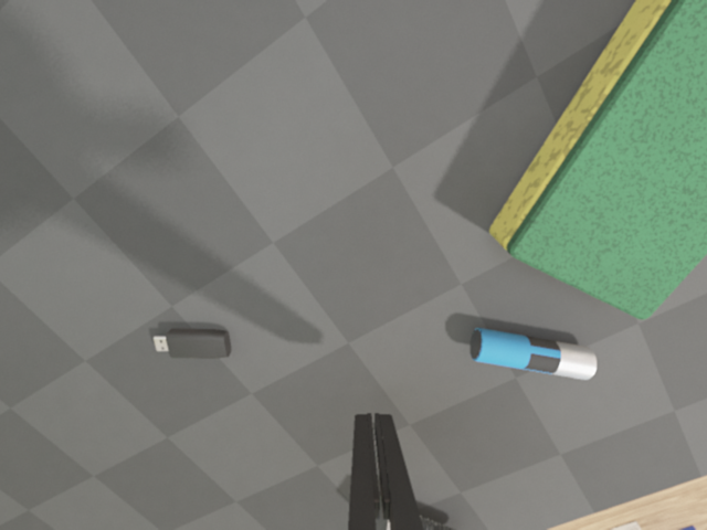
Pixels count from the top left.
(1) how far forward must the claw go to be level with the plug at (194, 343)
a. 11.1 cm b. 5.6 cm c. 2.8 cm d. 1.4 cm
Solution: c.
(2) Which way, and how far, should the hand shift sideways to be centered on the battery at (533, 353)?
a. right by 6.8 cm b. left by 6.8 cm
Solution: a.
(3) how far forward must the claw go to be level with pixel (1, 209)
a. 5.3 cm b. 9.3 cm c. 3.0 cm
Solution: c.
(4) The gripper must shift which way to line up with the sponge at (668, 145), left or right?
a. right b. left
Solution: a.
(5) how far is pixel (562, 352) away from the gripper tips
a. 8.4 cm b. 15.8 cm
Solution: a.
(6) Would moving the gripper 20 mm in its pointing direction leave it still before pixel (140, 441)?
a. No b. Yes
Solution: b.
